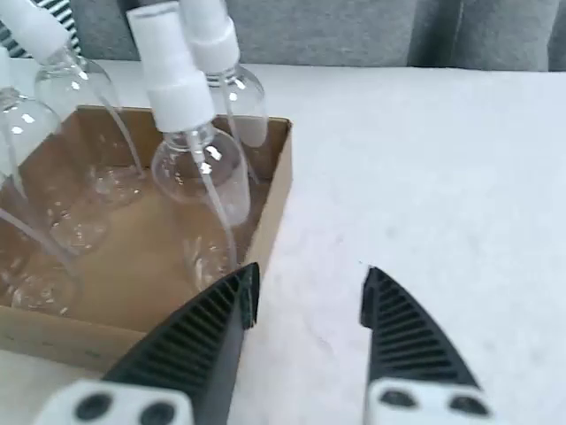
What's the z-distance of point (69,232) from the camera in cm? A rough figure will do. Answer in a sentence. In this image, the depth of point (69,232) is roughly 26 cm.
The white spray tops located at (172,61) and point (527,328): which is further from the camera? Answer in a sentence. Ranking the white spray tops located at (172,61) and point (527,328) by depth, the farther comes out as point (527,328).
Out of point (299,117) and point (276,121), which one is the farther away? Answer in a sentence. Between point (299,117) and point (276,121), the object deeper in the scene is point (299,117).
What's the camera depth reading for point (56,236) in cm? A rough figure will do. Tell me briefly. The range from the camera to point (56,236) is 26 cm.
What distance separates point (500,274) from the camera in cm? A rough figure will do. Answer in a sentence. From the look of it, point (500,274) is 24 cm from the camera.
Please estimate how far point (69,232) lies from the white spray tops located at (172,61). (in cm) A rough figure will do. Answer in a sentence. Point (69,232) and the white spray tops located at (172,61) sit about 17 cm from each other.
